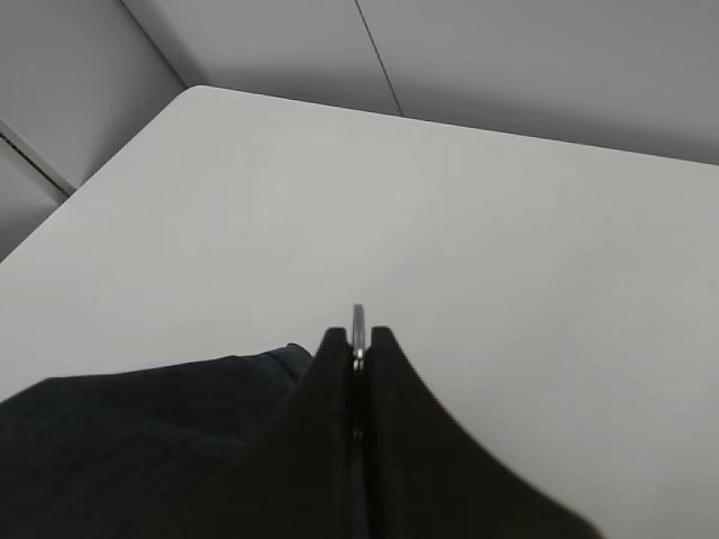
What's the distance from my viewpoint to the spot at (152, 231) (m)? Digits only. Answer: 0.592
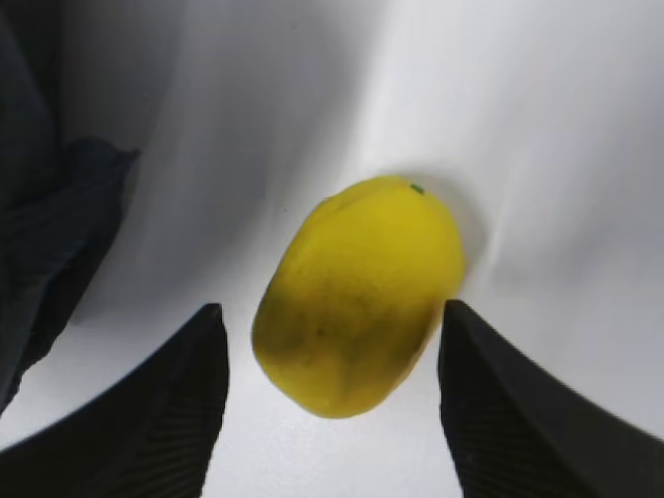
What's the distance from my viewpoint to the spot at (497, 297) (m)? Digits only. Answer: 0.153
